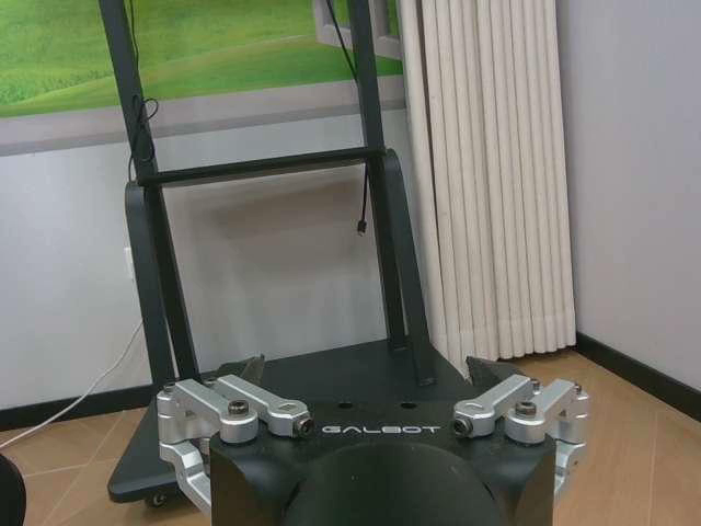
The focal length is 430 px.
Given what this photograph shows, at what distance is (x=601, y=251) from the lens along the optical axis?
1011 mm

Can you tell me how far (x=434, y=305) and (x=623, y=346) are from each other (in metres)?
0.445

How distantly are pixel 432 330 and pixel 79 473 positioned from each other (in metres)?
0.853

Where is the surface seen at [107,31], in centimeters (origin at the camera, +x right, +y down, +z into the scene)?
(-48.8, -48.6, 87.3)

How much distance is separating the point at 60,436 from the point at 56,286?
14.74 inches

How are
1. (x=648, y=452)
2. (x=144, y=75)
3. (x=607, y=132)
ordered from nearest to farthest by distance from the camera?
(x=648, y=452)
(x=607, y=132)
(x=144, y=75)

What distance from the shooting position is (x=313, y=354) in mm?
1142

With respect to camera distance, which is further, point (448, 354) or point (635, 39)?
point (448, 354)

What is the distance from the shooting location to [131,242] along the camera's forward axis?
823 millimetres

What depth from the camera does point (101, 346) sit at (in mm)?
1122

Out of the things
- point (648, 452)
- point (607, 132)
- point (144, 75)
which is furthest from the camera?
point (144, 75)

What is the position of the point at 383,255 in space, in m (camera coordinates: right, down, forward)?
(0.096, -0.028, 1.066)

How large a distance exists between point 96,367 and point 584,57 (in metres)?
1.420

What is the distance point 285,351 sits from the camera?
1191 millimetres

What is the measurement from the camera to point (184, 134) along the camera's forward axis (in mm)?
1057

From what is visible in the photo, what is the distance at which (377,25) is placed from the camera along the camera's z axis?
1.062 meters

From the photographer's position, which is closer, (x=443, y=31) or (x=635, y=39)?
(x=635, y=39)

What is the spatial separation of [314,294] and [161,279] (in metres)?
0.393

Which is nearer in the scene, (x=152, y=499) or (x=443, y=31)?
(x=152, y=499)

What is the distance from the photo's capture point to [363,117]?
1005 mm

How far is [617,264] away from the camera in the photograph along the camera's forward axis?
3.181 feet

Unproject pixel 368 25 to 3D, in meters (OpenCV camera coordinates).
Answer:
(0.052, -0.540, 0.951)

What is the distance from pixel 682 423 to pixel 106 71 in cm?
144.9
